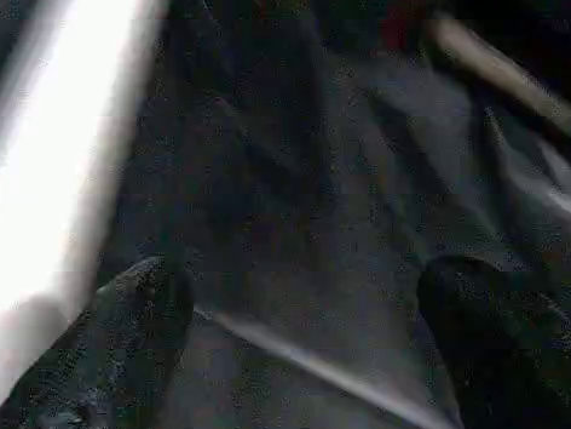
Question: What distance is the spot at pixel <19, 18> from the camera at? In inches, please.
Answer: 9.4

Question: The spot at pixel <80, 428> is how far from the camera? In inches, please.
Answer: 2.8

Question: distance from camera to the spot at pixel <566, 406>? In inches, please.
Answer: 2.4

